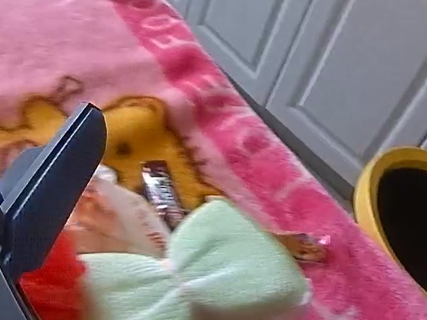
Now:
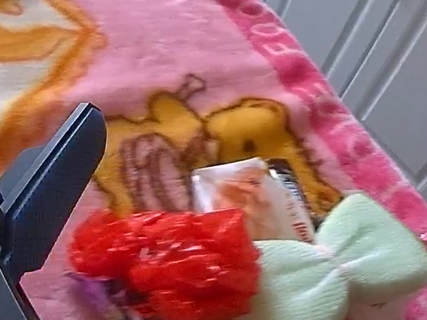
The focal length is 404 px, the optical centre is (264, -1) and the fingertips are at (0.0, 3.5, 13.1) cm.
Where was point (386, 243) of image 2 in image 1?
[240, 259]
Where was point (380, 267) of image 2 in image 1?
[230, 288]
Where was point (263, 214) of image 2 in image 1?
[110, 224]
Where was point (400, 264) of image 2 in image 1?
[254, 284]
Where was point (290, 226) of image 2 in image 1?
[143, 236]
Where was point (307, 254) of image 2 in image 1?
[145, 270]
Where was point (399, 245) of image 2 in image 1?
[256, 261]
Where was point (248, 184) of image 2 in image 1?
[89, 193]
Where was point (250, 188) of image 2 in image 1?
[91, 196]
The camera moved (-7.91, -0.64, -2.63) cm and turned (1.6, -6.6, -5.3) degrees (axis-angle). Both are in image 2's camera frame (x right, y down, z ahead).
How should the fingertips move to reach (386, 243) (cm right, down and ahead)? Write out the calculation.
In image 1: (240, 259)
Lens distortion: too large to triangulate
Depth ≈ 20.5 cm
Right of the camera ≈ 7.4 cm
Down from the camera ≈ 14.8 cm
From the fingertips = (right, down, depth) − fingertips = (7.4, 14.8, 20.5) − (0.0, 3.5, 13.1) = (7.4, 11.3, 7.4) cm
Between the fingers? no
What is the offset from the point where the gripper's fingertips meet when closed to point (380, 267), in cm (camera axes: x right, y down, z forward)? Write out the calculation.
In image 1: (230, 288)
Lens distortion: too large to triangulate
Depth ≈ 18.8 cm
Right of the camera ≈ 6.7 cm
Down from the camera ≈ 15.5 cm
From the fingertips = (right, down, depth) − fingertips = (6.7, 15.5, 18.8) − (0.0, 3.5, 13.1) = (6.7, 12.0, 5.7) cm
Between the fingers? no
